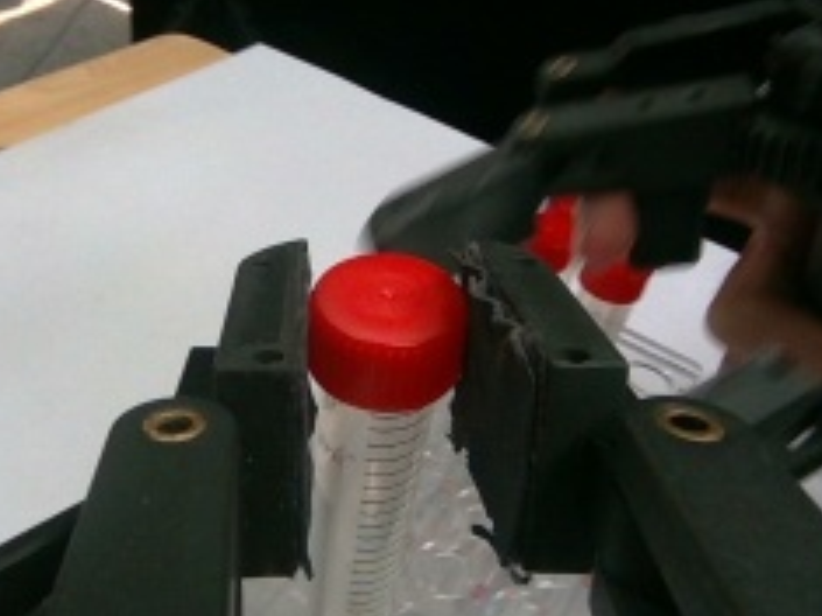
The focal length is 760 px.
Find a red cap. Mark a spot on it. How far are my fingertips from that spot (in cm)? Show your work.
Where the fingertips would meet: pixel (380, 332), depth ≈ 11.4 cm
Red cap: pixel (390, 320), depth ≈ 9.0 cm
Forward = object depth − fingertip depth = 9.0 − 11.4 = -2.4 cm
Right of the fingertips ≈ -0.1 cm
Down from the fingertips ≈ -0.3 cm
Distance = √(forward² + right² + down²) = √((-2.4)² + (-0.1)² + (-0.3)²) = 2.4 cm
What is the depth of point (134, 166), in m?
0.48
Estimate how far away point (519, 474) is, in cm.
7.9
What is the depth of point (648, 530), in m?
0.06
